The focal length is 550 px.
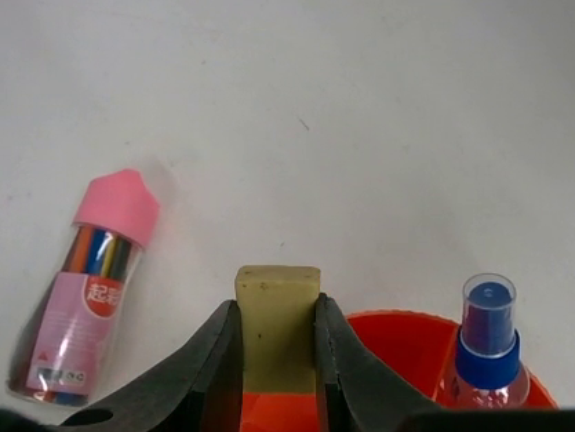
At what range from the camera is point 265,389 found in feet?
0.46

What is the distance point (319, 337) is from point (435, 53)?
296 millimetres

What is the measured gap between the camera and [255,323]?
0.14m

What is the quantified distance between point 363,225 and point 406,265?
0.04 meters

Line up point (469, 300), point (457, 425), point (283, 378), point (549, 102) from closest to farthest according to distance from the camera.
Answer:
point (457, 425), point (283, 378), point (469, 300), point (549, 102)

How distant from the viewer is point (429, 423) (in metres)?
0.03

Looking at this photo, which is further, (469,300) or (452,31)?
(452,31)

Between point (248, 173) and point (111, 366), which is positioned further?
point (248, 173)

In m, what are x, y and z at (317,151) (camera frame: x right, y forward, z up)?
(0.019, 0.346, 0.040)

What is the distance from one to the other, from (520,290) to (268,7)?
0.25 metres

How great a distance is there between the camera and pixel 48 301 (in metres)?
0.28

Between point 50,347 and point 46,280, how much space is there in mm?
67

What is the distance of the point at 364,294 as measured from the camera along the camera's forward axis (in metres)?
0.32

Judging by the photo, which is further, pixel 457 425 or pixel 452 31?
pixel 452 31

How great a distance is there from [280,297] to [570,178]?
273mm

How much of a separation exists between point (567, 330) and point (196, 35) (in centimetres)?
30.0

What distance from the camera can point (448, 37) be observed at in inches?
14.64

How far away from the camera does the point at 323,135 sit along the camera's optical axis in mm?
349

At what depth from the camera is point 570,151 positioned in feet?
1.12

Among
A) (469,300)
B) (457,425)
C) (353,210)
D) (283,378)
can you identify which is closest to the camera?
(457,425)

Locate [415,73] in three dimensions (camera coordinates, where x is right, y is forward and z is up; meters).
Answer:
(0.085, 0.363, 0.094)

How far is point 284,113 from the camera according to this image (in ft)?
1.16

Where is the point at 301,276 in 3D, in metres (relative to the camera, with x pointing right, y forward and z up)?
(0.004, 0.136, -0.015)
